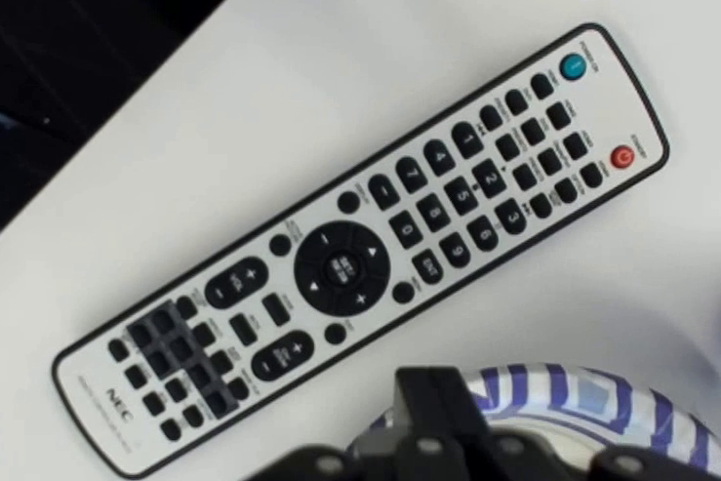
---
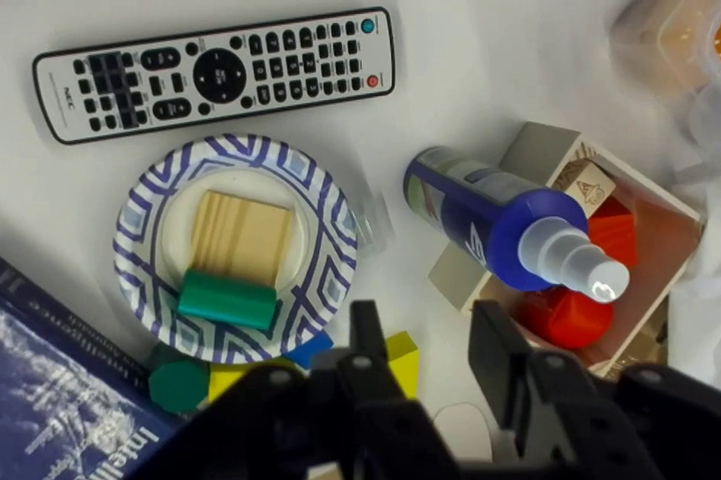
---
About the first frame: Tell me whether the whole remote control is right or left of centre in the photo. right
